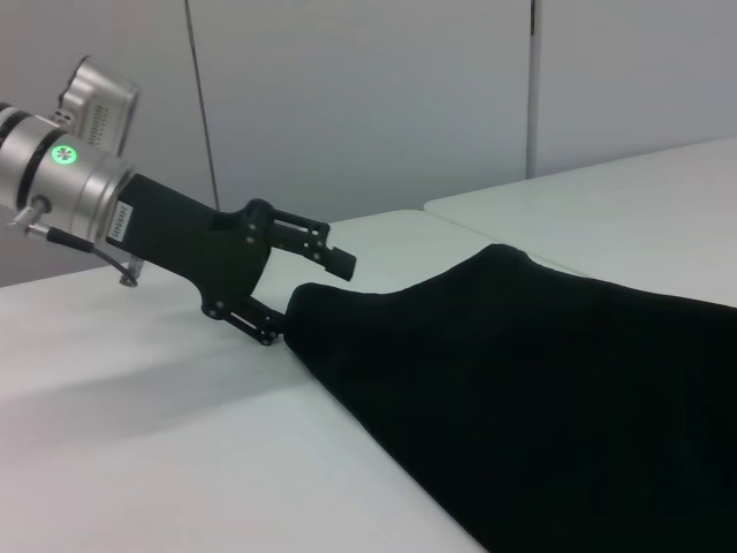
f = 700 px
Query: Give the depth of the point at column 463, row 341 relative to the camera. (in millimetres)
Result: about 464 mm
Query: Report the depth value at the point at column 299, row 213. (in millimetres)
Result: about 845 mm
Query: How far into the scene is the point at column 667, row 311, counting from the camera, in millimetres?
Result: about 493 mm
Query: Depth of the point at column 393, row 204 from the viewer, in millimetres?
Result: about 880 mm
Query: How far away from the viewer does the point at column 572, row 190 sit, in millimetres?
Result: about 828 mm
